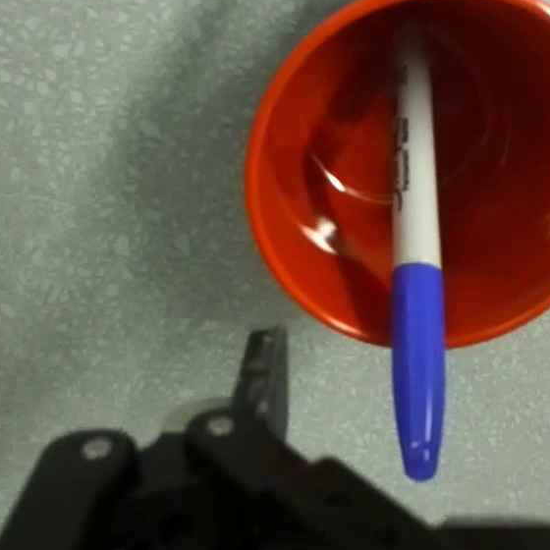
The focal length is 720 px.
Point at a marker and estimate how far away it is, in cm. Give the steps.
Position in the image: (416, 230)
Endpoints: (417, 28), (417, 480)
Apparent size = 480 - 28 = 452 px
Real size ≈ 12.8 cm
Depth = focal length × real size / apparent size = 720 × 12.8 / 452 = 20.4 cm
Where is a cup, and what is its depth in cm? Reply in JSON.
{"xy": [530, 119], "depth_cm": 21.3}
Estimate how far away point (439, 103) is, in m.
0.234
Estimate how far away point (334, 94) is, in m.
0.227
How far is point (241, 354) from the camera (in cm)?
28.7
